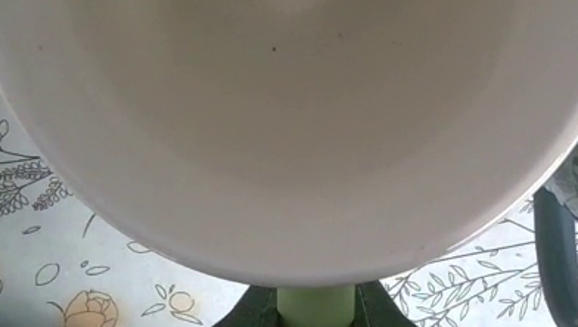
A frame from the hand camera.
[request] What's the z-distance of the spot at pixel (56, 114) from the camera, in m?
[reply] Approximately 0.086 m.
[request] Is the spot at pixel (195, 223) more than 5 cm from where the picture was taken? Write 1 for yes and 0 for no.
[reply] 1
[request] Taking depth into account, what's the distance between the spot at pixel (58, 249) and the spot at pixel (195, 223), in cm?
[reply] I get 12.8 cm.
